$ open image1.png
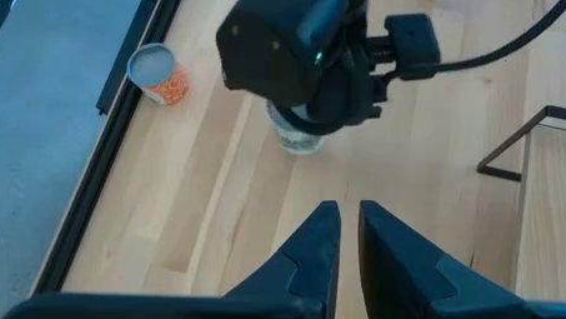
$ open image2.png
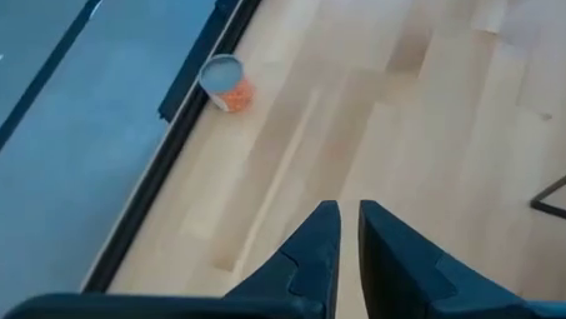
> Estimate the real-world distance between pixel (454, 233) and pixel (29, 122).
1.770 metres.
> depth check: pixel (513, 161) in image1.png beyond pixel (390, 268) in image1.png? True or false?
True.
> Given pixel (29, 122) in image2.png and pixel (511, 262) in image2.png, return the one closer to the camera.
Pixel (511, 262) in image2.png.
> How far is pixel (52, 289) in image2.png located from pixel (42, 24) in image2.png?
1.234 metres.
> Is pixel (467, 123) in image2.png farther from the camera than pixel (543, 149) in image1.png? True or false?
True.
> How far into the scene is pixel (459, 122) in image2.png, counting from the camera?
0.551 metres.
